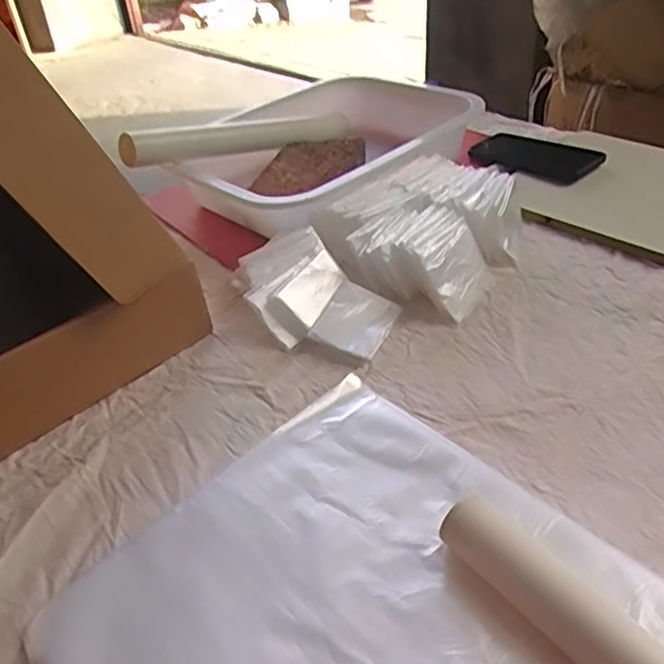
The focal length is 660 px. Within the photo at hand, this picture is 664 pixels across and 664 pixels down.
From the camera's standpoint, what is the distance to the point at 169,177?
2.685ft

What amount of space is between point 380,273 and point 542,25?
1228 millimetres

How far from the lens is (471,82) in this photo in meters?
2.00

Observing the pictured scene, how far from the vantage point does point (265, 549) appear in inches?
17.48

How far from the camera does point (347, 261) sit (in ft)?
2.41

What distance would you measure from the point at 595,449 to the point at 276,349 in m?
0.29

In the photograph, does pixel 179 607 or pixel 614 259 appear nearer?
pixel 179 607

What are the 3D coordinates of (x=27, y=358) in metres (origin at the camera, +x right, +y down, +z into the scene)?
(-0.242, 0.021, 0.521)

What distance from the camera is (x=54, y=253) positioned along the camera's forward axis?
0.61 metres

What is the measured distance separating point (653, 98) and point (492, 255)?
1059mm

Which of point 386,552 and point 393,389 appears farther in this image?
point 393,389

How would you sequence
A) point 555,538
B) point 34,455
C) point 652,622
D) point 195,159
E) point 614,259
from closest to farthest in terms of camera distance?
point 652,622, point 555,538, point 34,455, point 614,259, point 195,159

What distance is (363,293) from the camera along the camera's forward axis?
642mm

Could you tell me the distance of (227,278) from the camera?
2.386 ft

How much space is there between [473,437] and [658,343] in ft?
0.66

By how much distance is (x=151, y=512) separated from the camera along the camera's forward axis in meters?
0.49

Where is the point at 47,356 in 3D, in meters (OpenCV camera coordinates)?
(-0.229, 0.020, 0.528)

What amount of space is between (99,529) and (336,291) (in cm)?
30.2

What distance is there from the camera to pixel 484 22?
1.87 meters

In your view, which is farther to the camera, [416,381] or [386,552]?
[416,381]

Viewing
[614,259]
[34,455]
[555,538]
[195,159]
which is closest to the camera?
[555,538]

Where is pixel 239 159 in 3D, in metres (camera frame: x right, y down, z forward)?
(-0.125, -0.234, 0.887)

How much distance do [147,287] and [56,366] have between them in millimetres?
98
